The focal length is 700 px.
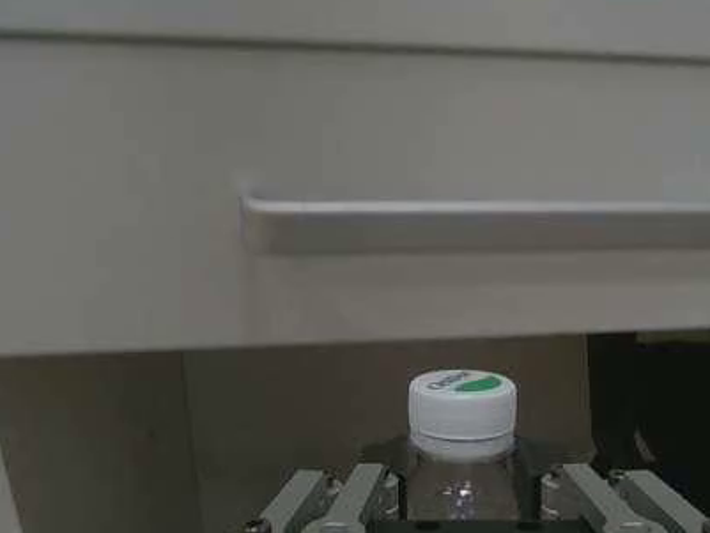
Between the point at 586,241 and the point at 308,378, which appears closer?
the point at 586,241

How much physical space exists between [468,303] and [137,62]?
160mm

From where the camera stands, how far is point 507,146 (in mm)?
279

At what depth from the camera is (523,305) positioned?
0.999 feet

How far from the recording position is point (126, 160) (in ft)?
0.867

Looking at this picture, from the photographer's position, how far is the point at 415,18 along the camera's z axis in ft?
0.831

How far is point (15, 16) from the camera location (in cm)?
24.2

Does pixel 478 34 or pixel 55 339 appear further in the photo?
pixel 55 339

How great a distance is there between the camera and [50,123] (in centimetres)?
25.7

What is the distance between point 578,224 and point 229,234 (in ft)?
0.458

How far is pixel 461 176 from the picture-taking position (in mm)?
281

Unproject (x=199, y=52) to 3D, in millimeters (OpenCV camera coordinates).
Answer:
(-54, -76, 256)

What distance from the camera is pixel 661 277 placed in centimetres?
30.5

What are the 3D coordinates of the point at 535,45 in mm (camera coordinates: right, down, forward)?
(69, -84, 261)

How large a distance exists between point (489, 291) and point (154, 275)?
13.8cm

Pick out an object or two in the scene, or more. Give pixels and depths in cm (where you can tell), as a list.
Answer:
- small bottle [463,457]
- drawer [401,174]: 27.9 cm

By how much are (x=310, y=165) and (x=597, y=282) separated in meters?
0.136

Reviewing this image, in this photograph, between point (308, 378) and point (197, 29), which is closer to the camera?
point (197, 29)
